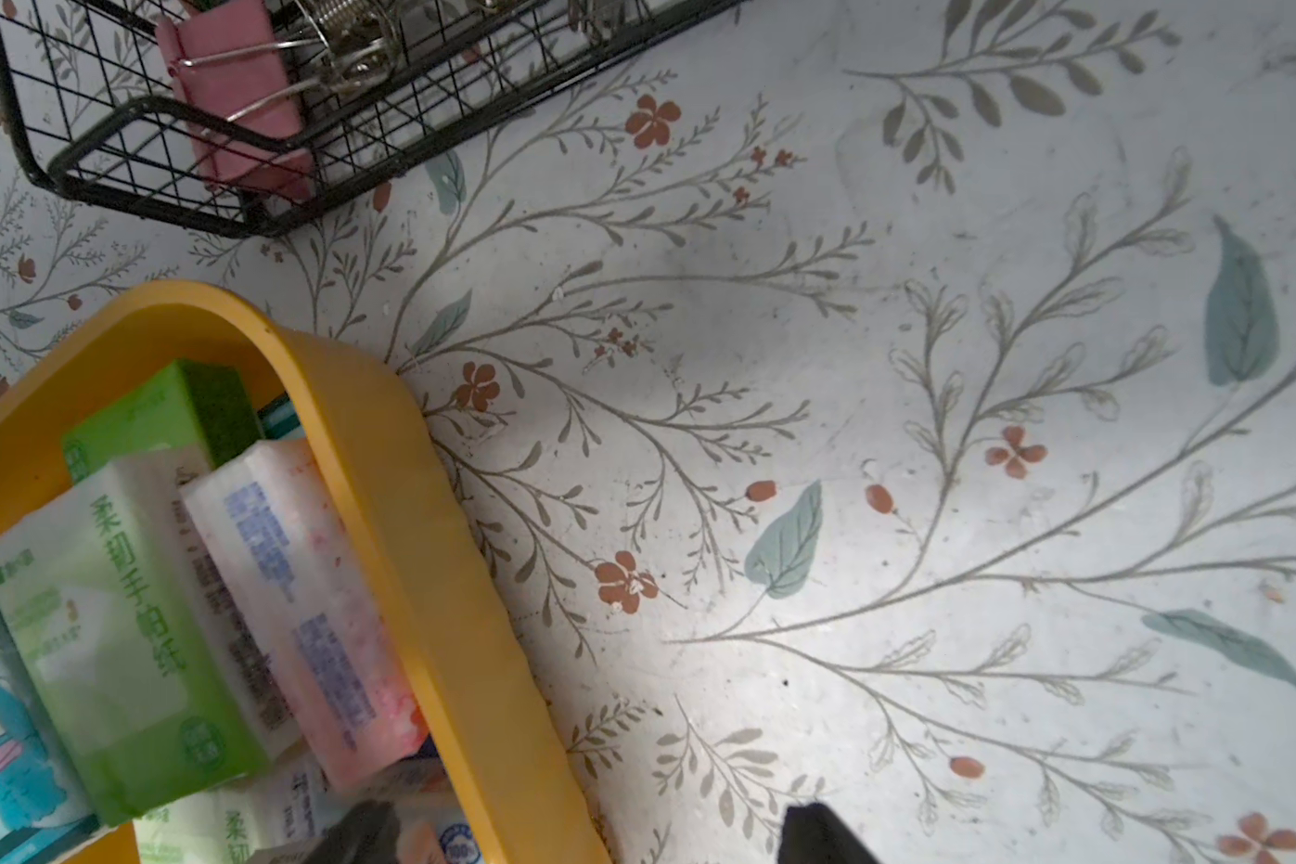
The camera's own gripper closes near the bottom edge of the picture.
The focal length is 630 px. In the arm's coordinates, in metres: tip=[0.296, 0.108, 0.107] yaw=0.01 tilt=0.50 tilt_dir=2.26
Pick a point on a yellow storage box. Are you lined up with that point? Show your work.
Yellow storage box: pixel (169, 321)
Going straight down, the gripper lands at: (709, 628)
Gap right in the picture ≈ -0.138 m
Gap up in the picture ≈ 0.084 m
Picture right, in the arm's axes = (cos(yaw), sin(yaw)) = (cos(0.01), sin(0.01)) = (1.000, 0.010)
Picture up, in the arm's axes = (-sin(yaw), cos(yaw)) = (-0.010, 1.000)
Move = gap right × picture right + gap up × picture up = -0.138 × (1.000, 0.010) + 0.084 × (-0.010, 1.000) = (-0.139, 0.083) m
Goal = tip + move = (0.296, 0.108) + (-0.139, 0.083) = (0.157, 0.191) m
Distance to move = √((-0.139)² + 0.083²) = 0.162 m
Lined up (within 0.02 m)? 0.162 ≥ 0.02, so no
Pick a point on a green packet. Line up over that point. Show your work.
Green packet: pixel (144, 662)
Going straight down, the gripper lands at: (709, 628)
Gap right in the picture ≈ -0.116 m
Gap up in the picture ≈ 0.006 m, after correcting for the viewing angle (in raw pixels, the point is below the landing spot)
Picture right, in the arm's axes = (cos(yaw), sin(yaw)) = (cos(0.01), sin(0.01)) = (1.000, 0.010)
Picture up, in the arm's axes = (-sin(yaw), cos(yaw)) = (-0.010, 1.000)
Move = gap right × picture right + gap up × picture up = -0.116 × (1.000, 0.010) + 0.006 × (-0.010, 1.000) = (-0.116, 0.005) m
Goal = tip + move = (0.296, 0.108) + (-0.116, 0.005) = (0.180, 0.113) m
Distance to move = √((-0.116)² + 0.005²) = 0.116 m
Lined up to begin with (within 0.02 m)? 0.116 ≥ 0.02, so no
